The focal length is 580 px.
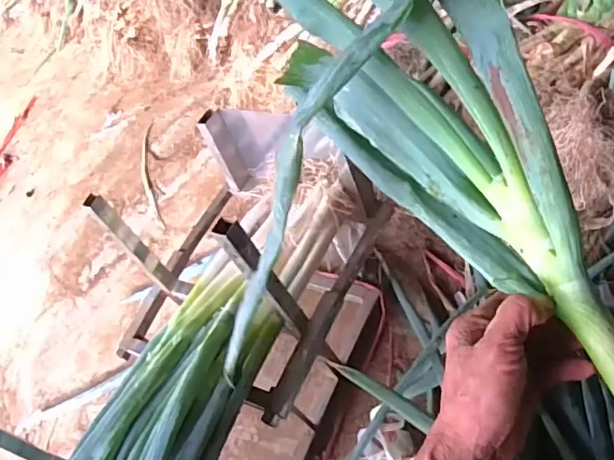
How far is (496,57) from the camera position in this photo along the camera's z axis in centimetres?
33.3

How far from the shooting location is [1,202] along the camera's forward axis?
186.7cm

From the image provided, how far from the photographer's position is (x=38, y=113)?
2.203 meters

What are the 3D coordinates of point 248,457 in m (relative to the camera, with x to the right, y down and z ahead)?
(-0.116, 0.385, 0.948)

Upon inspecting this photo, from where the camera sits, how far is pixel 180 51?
1.748m

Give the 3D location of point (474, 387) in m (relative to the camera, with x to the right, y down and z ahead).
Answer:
(0.096, 0.091, 0.313)

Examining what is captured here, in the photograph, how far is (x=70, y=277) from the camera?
56.57 inches

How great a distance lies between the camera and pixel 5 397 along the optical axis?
1.302m

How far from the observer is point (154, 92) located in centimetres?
180.4

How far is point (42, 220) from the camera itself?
1687 mm

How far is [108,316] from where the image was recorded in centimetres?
130.0
